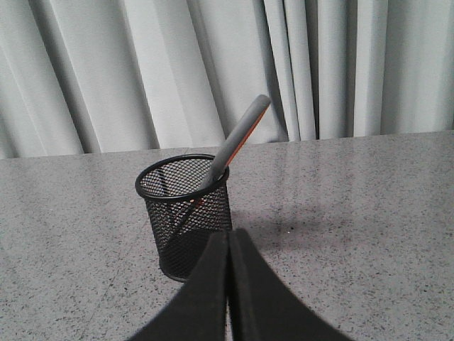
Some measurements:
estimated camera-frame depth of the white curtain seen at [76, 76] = 24.5 inches
